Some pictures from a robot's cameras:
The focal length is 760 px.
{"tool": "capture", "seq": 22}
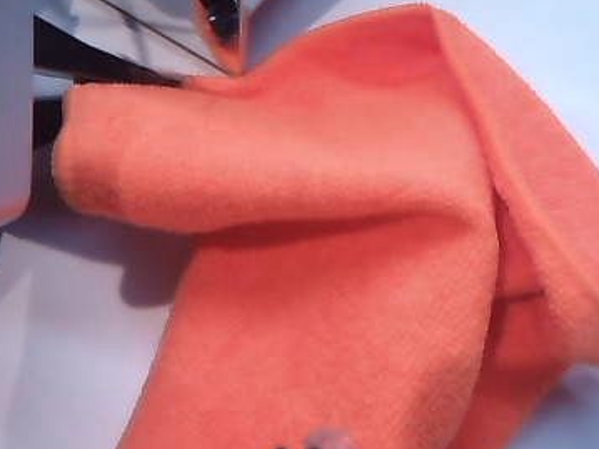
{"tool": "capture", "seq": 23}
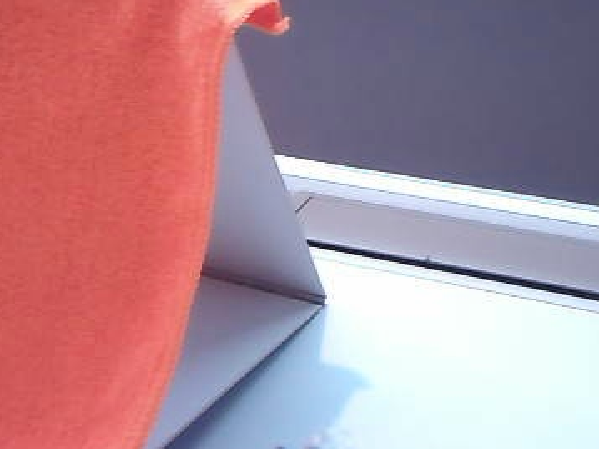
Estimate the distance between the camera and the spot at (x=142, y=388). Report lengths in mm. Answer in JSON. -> {"answer_mm": 285}
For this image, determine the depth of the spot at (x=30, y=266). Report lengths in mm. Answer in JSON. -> {"answer_mm": 316}
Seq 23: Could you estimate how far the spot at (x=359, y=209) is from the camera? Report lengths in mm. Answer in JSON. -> {"answer_mm": 642}
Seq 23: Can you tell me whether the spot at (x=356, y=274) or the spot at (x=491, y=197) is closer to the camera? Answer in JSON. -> {"answer": "spot at (x=356, y=274)"}
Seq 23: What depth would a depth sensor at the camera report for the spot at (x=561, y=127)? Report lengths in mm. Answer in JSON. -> {"answer_mm": 599}
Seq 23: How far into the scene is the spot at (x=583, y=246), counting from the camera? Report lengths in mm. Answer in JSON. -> {"answer_mm": 588}
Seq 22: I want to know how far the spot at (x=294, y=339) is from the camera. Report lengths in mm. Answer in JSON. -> {"answer_mm": 230}
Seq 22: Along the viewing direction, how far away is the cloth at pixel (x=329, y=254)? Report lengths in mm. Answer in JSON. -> {"answer_mm": 230}
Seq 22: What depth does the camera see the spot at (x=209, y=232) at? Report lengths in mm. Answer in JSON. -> {"answer_mm": 251}
